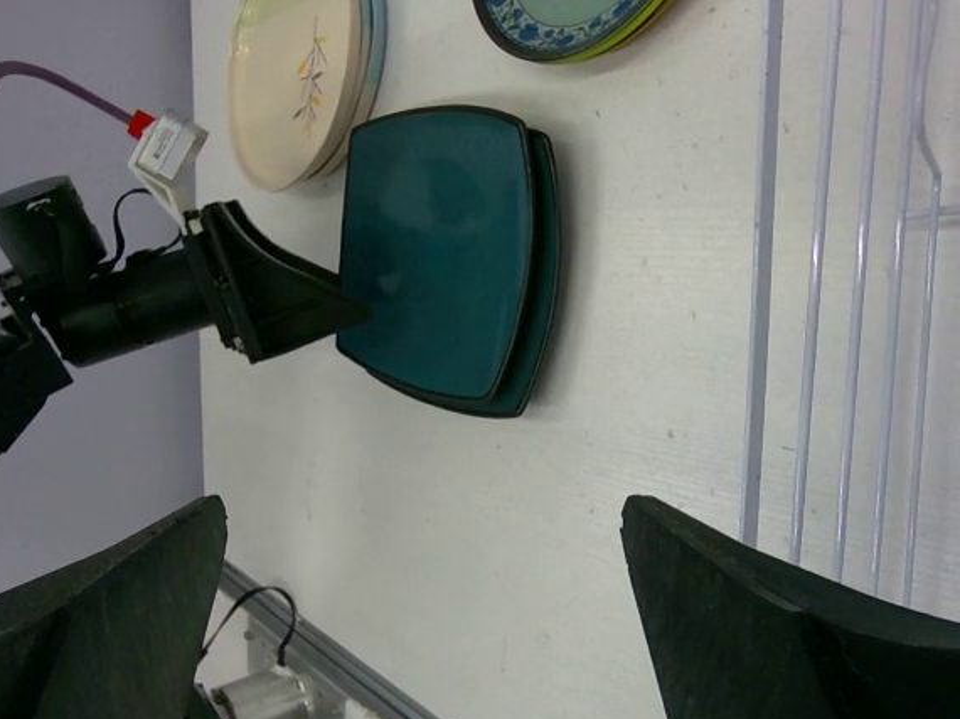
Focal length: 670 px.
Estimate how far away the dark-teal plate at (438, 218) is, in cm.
43.0
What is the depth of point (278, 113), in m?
0.580
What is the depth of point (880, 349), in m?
0.278
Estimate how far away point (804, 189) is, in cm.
29.5
